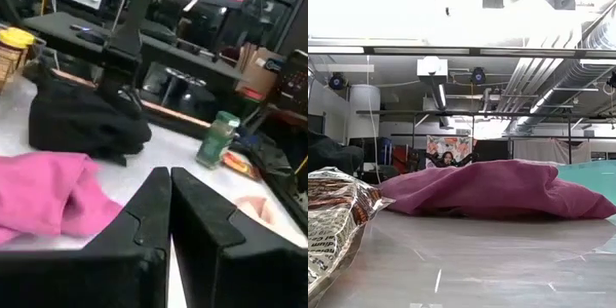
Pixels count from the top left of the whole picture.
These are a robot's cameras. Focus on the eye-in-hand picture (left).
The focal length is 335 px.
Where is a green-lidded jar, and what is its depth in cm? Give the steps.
Location: (219, 139)
Endpoints: (205, 165), (231, 113)
Apparent size = sqrt((231 - 205)^2 + (165 - 113)^2) = 58 px
Actual size ≈ 11.0 cm
Distance = focal length * actual size / apparent size = 335 * 11.0 / 58 = 63.5 cm
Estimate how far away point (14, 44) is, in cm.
53.7
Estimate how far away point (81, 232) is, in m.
0.341
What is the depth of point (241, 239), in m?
0.061
